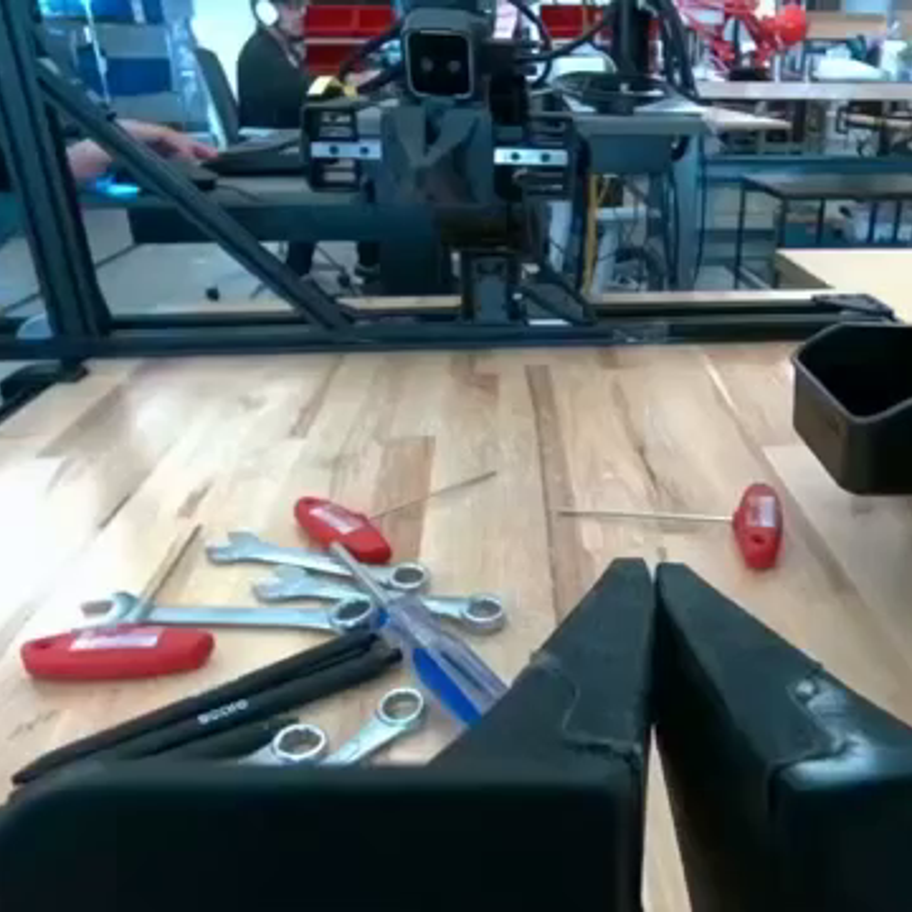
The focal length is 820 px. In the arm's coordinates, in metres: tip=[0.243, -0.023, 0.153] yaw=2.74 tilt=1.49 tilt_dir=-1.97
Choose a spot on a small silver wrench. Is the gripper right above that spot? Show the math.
Small silver wrench: pixel (350, 616)
Where the gripper would land: below the image
Offset right in the image ~ -0.106 m
Offset up in the image ~ 0.201 m
Image right, in the arm's axes = (cos(yaw), sin(yaw)) = (cos(2.74), sin(2.74)) = (-0.920, 0.391)
Image up, in the arm's axes = (-sin(yaw), cos(yaw)) = (-0.391, -0.920)
Move = offset right * image right + offset up * image up = -0.106 * (-0.920, 0.391) + 0.201 * (-0.391, -0.920) = (0.019, -0.226) m
New position = tip + move = (0.243, -0.023) + (0.019, -0.226) = (0.262, -0.249) m
Distance to move = sqrt(0.019**2 + (-0.226)**2) = 0.227 m
Lined up (within 0.02 m)? 0.227 >= 0.02, so no
